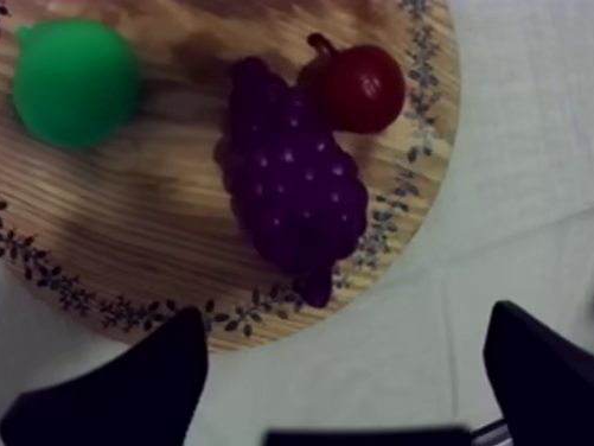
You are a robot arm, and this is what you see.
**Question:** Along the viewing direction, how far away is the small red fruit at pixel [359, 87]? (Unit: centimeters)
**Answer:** I'd estimate 22.3cm.

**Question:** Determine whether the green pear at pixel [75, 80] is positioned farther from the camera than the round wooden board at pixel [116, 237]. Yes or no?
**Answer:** No

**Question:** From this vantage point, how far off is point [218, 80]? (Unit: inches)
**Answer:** Estimated at 10.1in.

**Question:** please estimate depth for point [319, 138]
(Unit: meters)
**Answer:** Close to 0.227m.

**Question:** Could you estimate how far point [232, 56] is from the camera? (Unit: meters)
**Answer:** 0.255m.

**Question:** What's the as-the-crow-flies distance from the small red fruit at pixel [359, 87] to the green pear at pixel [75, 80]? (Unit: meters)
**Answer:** Roughly 0.140m.

